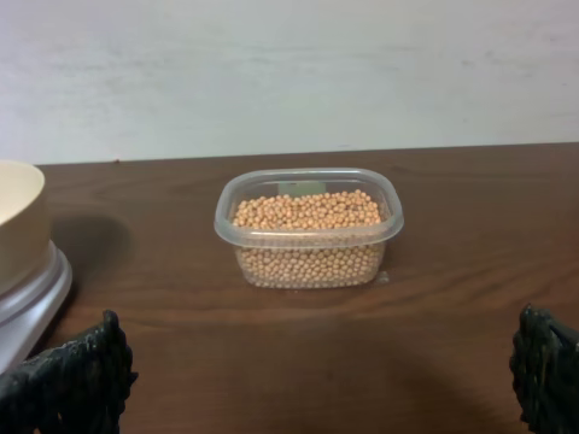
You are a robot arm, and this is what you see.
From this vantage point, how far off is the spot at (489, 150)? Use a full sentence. The estimated depth of the spot at (489, 150) from the camera is 23.4 in.
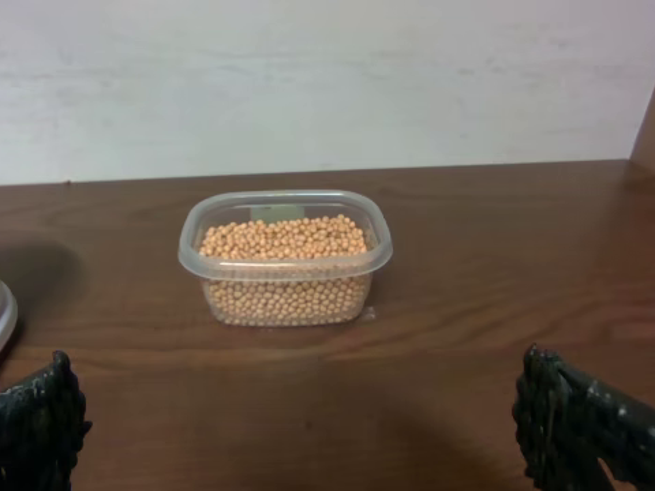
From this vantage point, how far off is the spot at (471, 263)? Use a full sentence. The estimated depth of the spot at (471, 263) from the camera is 17.0 in.
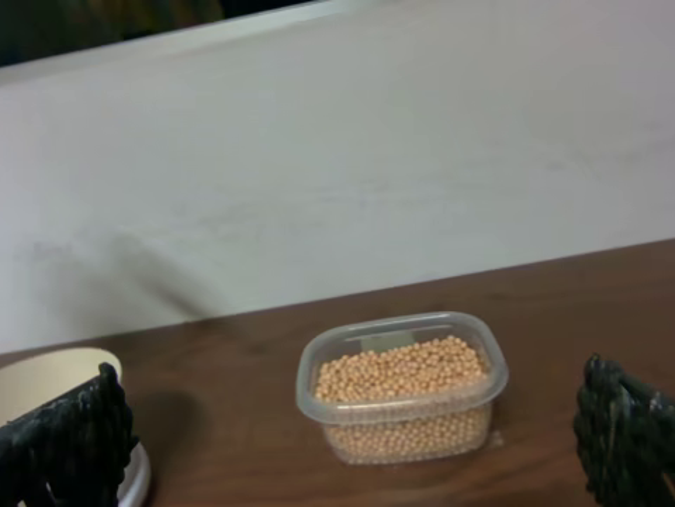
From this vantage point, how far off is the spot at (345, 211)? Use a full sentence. The estimated depth of the spot at (345, 211) from the camera is 23.7 in.
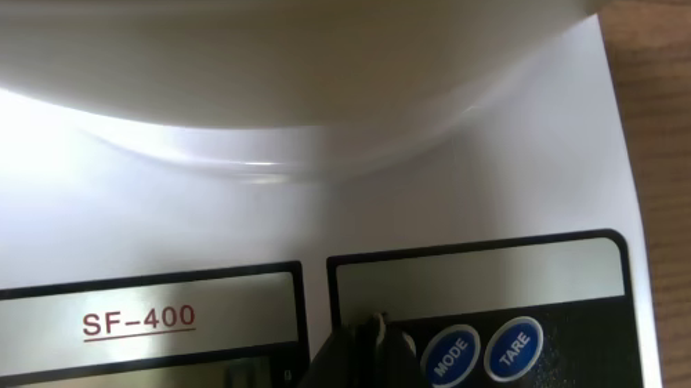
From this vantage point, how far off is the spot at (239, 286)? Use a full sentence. The estimated depth of the spot at (239, 286) from the camera is 3.7 in.
